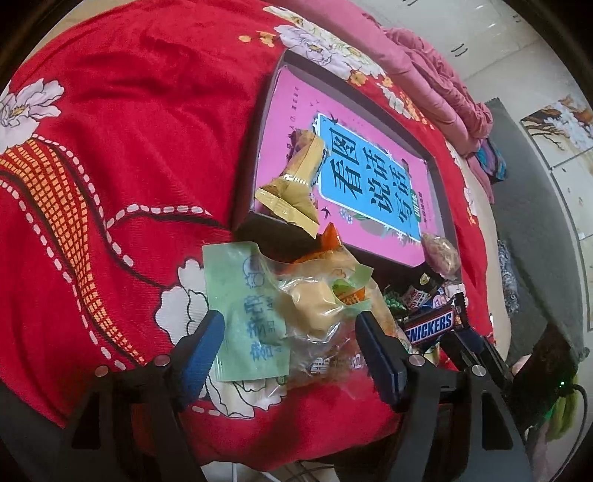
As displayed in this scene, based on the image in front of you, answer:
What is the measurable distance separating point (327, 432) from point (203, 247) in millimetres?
164

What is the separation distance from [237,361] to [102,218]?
0.106 meters

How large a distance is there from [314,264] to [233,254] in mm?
45

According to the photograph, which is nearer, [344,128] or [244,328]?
[244,328]

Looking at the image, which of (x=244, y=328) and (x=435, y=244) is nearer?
(x=244, y=328)

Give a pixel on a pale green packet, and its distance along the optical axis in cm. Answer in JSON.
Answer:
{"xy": [245, 308], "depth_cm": 11.8}

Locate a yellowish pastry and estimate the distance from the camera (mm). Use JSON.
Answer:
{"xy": [315, 304], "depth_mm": 105}

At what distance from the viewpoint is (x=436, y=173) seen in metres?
0.318

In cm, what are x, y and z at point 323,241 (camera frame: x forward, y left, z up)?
(12.8, -1.8, 0.7)

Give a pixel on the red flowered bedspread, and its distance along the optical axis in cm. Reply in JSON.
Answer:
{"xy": [122, 122], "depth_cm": 10.7}

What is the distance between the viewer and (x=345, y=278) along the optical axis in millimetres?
117

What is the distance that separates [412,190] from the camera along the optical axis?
28.7cm

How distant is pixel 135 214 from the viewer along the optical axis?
0.311 feet

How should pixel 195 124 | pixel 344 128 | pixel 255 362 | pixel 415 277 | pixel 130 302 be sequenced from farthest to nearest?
pixel 344 128 > pixel 415 277 > pixel 195 124 > pixel 255 362 > pixel 130 302

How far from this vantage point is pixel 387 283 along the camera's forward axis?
19.4 cm

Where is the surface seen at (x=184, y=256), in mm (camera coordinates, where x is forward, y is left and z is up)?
(110, 56, -1)

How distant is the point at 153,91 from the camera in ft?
0.421

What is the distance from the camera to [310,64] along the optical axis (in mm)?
203

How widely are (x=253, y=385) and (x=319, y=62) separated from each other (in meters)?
0.412

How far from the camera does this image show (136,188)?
0.322 feet
